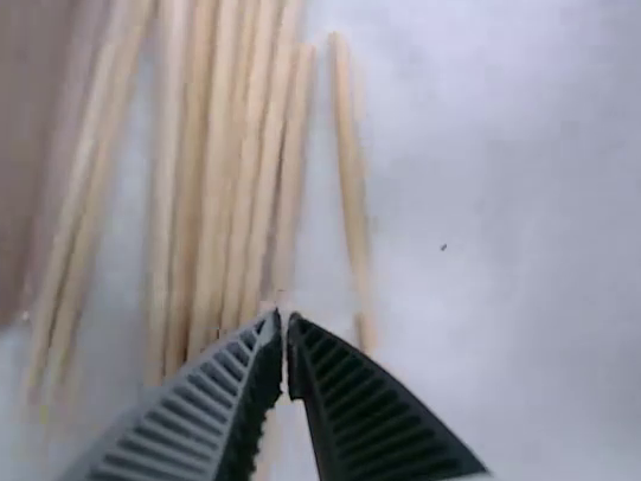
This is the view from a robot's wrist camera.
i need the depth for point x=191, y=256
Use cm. 16.7 centimetres
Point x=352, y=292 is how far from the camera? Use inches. 6.6 inches
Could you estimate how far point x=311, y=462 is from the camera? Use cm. 18.7 centimetres
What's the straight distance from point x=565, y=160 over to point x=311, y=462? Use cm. 12.8 centimetres
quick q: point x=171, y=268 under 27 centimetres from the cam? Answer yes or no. Yes
